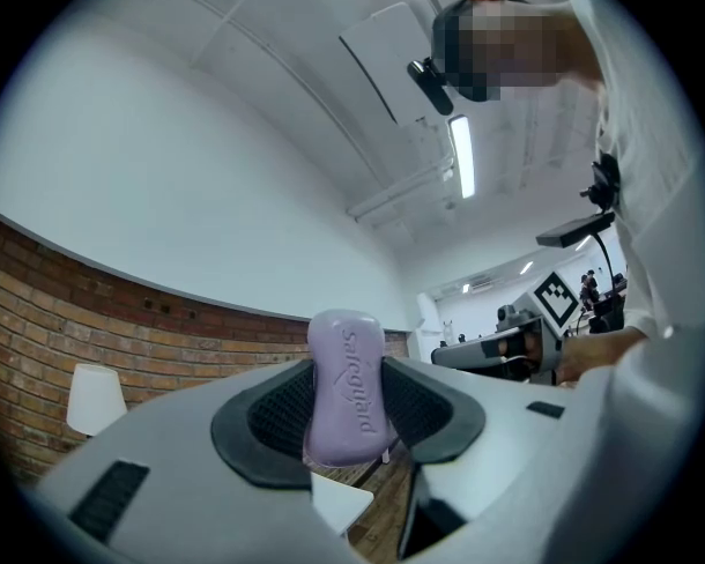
Quick one: pixel (491, 321) or pixel (481, 220), which is farther out from the camera?
pixel (491, 321)
How far from the camera would you say pixel (433, 175) is? Answer in m. Roughly is fine.
1.7 metres
How far away from the viewer does pixel (443, 316) sit? Answer in m. Roughly is fine.
5.6 metres
Let me know the depth of pixel (468, 298). Answer in m. Roughly is fine.
5.3 metres
At what distance from the camera does pixel (350, 128) appear? Answer in m. Roughly is fine.
1.5 metres
Straight-line distance, pixel (302, 423) to pixel (491, 321)? Answer in m. Roughly is fine.
6.6 metres
